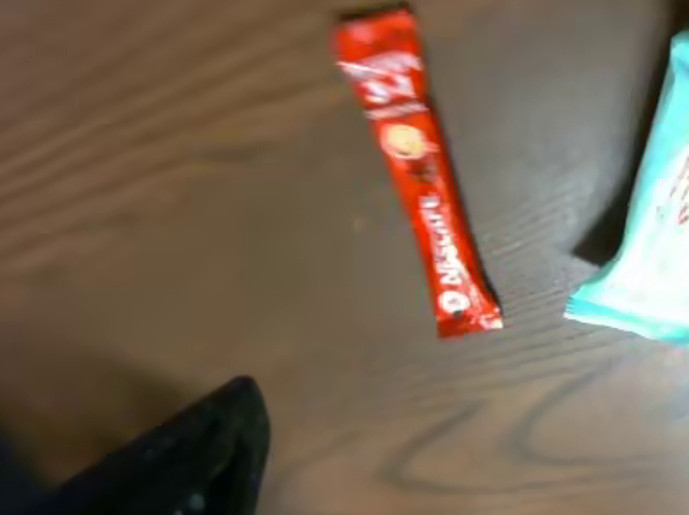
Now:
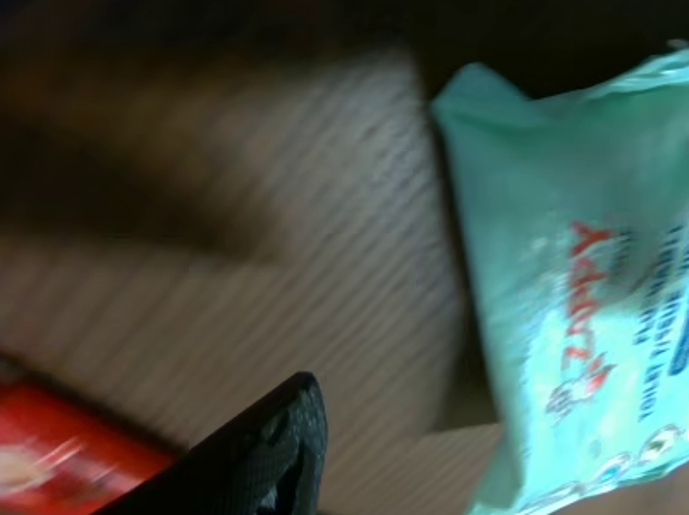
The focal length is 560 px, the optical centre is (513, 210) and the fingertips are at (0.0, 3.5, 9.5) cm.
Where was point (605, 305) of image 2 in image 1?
out of view
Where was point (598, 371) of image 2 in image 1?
[683, 215]
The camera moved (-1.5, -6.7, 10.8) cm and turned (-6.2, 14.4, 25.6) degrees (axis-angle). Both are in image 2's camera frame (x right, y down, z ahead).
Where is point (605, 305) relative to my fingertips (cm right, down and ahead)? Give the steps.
In image 1: out of view, so can't triangulate
Depth by eye ~ 9.5 cm
Right of the camera = (x - centre x) * depth / focal length = (605 - 513) * 9.5 / 560 = 1.6 cm
Down from the camera = (y - centre y) * depth / focal length = (305 - 210) * 9.5 / 560 = 1.6 cm
From the fingertips = (right, down, depth) - fingertips = (1.6, 1.6, 9.5) - (0.0, 3.5, 9.5) = (1.6, -1.9, 0.0) cm
If I closed now, would that point be between the fingertips? maybe
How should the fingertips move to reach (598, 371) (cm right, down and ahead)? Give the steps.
In image 1: (683, 215)
Lens distortion: small
Without the rotation = (683, 215) rotated by (6.2, -14.4, -25.6) degrees = (516, 115)
Shift in y = 115 - 371 = -256 px
Pixels from centre = 115 - 210 = -95 px
Depth = (focal length * move down - pixels from centre * move ahead) / shift = (560 * (-6.7) - (-95) * 10.8) / (-256) = (-3752 - (-1026)) / (-256) = -2726 / (-256) = 10.6 cm
Right of the camera = (x - centre x) * depth / focal length = (598 - 513) * 10.6 / 560 = 1.6 cm
Down from the camera = (y - centre y) * depth / focal length = (371 - 210) * 10.6 / 560 = 3.0 cm
From the fingertips = (right, down, depth) - fingertips = (1.6, 3.0, 10.6) - (0.0, 3.5, 9.5) = (1.6, -0.5, 1.1) cm
If I closed now, would that point be between the fingertips? maybe
